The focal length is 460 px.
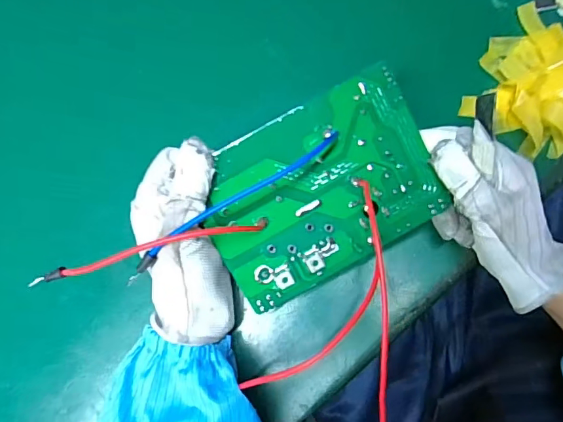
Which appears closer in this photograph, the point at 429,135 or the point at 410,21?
the point at 429,135

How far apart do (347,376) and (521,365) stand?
200mm

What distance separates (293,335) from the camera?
15.10 inches

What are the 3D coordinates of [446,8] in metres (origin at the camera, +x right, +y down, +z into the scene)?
(0.141, -0.167, 0.415)

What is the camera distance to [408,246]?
0.37m

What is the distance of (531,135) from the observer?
1.226 ft

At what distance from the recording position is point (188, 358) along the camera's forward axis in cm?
29.7

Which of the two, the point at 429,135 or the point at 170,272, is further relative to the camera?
the point at 429,135

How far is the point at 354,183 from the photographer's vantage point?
32.1 centimetres

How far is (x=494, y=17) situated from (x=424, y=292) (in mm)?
236

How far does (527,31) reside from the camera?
398 mm

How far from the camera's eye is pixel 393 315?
364mm

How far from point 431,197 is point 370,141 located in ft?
0.19

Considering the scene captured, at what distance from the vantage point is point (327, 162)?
319 millimetres

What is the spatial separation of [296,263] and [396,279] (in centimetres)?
9.6

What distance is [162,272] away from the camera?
29.2 centimetres

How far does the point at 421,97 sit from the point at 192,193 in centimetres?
23.1

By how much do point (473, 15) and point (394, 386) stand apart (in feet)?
1.13

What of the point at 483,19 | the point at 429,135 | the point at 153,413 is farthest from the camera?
the point at 483,19

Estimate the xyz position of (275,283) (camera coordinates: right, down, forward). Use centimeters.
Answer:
(-0.3, 5.1, 31.4)

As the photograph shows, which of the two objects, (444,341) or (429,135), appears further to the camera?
(444,341)

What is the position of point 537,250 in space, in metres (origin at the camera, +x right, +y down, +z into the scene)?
(0.175, 0.028, 0.306)

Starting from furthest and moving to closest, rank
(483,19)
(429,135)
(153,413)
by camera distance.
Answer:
(483,19), (429,135), (153,413)
